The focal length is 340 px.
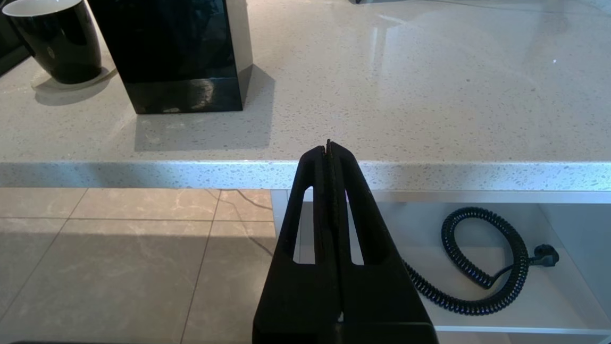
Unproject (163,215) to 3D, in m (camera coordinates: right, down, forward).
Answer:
(-0.482, 0.147, 1.147)

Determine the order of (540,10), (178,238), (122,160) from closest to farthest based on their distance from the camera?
(122,160) < (540,10) < (178,238)

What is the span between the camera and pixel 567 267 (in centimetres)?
66.7

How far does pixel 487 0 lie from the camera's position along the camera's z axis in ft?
2.307

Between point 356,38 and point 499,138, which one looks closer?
point 499,138

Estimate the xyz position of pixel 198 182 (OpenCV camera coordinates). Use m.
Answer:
(-0.124, 0.012, 0.391)

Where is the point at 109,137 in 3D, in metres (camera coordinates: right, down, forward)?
(-0.233, -0.041, 0.399)

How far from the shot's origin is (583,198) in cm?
39.7

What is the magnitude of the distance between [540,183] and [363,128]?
0.211m

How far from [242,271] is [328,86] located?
2.274 ft

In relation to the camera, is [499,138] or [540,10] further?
[540,10]

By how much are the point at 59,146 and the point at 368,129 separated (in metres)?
0.366

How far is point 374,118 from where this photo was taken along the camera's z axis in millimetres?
429

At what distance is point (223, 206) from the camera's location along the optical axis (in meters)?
1.157

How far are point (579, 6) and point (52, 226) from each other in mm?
1572

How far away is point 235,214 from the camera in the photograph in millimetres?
1134

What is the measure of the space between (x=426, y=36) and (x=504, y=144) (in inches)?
10.83

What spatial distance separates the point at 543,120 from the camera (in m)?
0.423

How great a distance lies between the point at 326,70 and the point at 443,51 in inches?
7.83

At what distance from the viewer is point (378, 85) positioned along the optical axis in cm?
47.8

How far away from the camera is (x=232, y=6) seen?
0.342 meters

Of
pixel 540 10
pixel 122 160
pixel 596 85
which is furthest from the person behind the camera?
pixel 540 10
